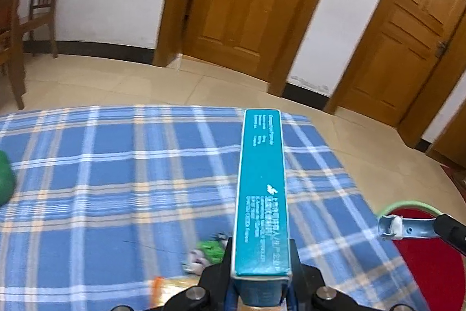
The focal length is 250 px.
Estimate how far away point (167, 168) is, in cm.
25.7
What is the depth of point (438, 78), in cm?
167.9
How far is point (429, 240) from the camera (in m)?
0.415
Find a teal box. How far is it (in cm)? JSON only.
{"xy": [261, 273], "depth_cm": 7.6}
